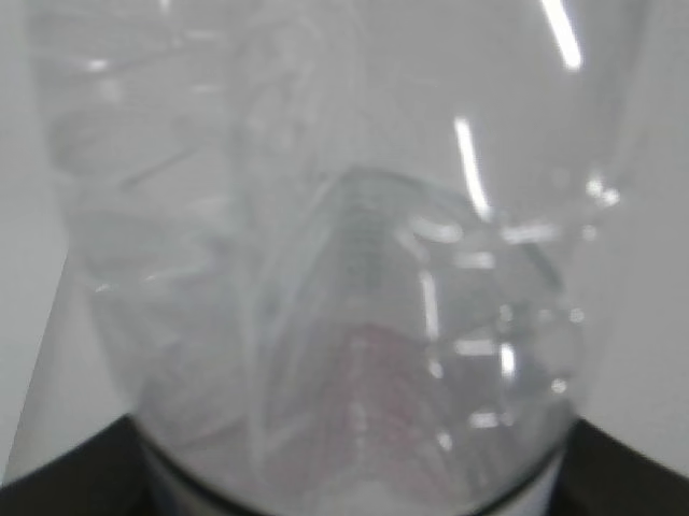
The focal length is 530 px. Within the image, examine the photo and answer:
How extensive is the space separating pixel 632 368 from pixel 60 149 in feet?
1.43

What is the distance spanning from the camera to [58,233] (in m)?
0.44

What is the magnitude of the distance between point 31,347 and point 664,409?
440 mm

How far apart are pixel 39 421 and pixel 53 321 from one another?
0.07 m

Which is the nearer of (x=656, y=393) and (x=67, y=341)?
(x=656, y=393)

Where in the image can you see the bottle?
(323, 268)

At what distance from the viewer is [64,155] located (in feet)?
1.37

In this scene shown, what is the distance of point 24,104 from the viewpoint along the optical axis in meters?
0.40

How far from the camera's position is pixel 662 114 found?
36.2cm

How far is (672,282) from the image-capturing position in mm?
327

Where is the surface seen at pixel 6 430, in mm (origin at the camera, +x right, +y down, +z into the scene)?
(-249, 141, 389)

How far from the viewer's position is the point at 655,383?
0.31 metres

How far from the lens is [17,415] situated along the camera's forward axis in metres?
0.40

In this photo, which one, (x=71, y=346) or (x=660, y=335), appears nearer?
(x=660, y=335)

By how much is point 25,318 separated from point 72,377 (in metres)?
0.06

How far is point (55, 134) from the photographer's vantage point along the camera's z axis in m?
0.42

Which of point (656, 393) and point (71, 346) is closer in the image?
point (656, 393)

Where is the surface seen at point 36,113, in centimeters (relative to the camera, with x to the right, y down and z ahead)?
(-23.9, -9.6, 41.0)
